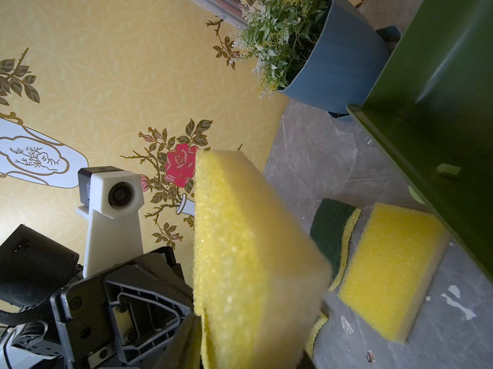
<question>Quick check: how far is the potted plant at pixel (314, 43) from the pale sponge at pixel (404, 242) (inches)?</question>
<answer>It's about 10.0 inches.</answer>
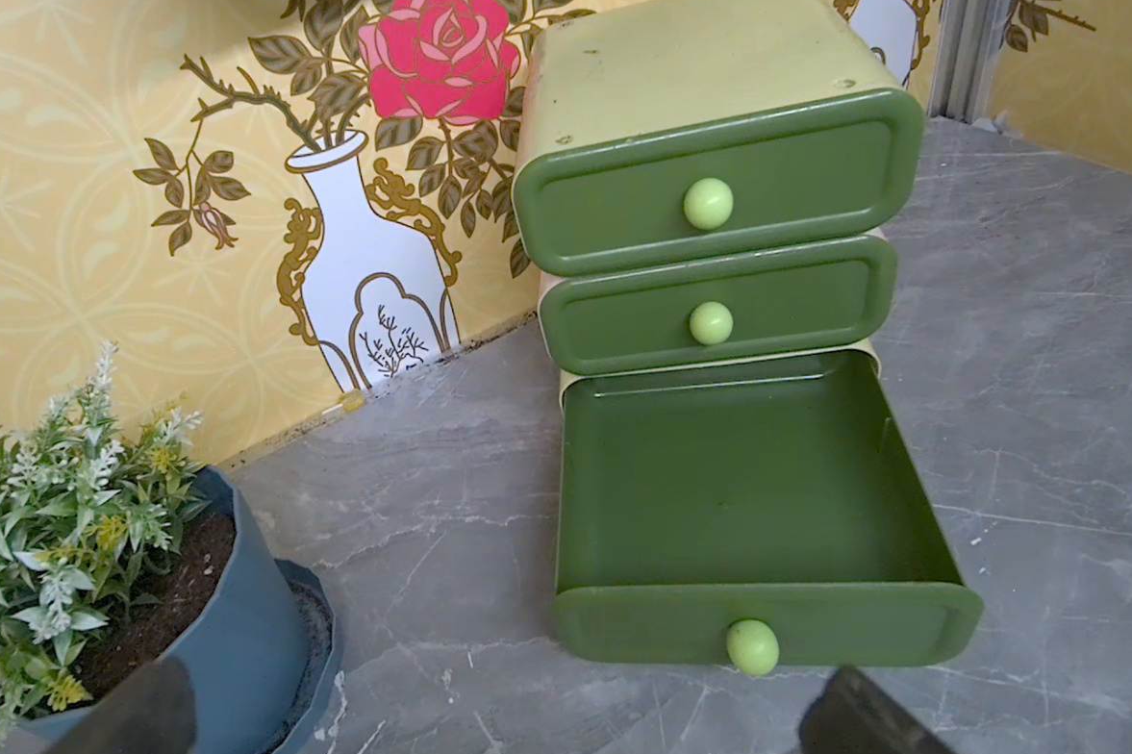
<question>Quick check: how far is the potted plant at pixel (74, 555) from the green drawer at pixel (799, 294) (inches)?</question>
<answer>It's about 14.5 inches.</answer>
